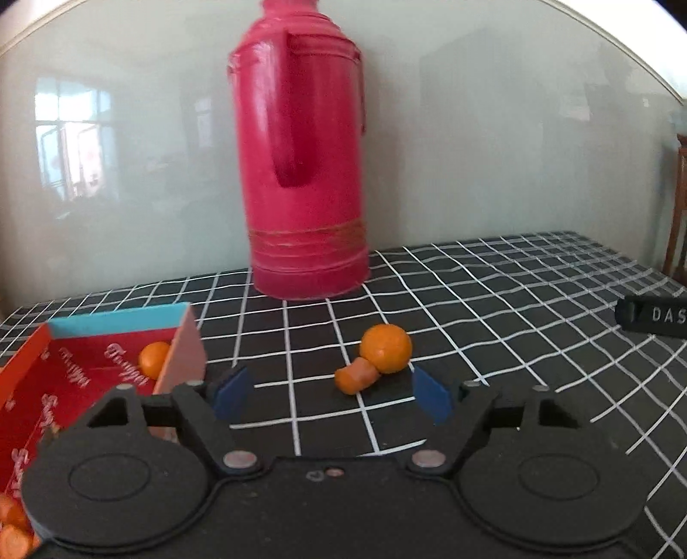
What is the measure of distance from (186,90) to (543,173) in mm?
631

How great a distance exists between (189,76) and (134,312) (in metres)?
0.342

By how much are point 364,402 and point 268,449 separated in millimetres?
71

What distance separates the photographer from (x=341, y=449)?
0.172 meters

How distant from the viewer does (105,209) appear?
1.255 ft

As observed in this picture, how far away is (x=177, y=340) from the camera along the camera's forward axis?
183 mm

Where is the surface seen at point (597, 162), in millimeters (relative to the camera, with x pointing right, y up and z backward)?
(600, 297, -510)

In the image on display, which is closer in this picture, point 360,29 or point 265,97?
point 265,97

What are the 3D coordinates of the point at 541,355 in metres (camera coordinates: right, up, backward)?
(0.172, -0.054, -0.227)

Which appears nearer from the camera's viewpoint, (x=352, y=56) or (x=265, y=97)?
(x=265, y=97)

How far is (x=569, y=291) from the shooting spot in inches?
12.58

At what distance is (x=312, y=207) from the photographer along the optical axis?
0.309 m

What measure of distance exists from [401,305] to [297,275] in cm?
11.2

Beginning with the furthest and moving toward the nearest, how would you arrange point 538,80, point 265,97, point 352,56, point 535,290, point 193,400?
point 538,80
point 535,290
point 352,56
point 265,97
point 193,400

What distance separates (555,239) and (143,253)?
0.710 meters

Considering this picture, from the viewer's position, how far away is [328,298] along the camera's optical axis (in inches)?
13.52

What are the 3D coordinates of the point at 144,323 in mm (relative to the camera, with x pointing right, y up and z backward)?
(-156, -26, -226)

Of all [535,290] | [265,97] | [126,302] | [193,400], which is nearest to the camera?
[193,400]

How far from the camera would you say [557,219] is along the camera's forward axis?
544 mm

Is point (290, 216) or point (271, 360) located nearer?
point (271, 360)

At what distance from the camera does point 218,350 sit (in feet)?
0.882

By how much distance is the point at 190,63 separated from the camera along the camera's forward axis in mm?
331

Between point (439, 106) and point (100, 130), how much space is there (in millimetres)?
523
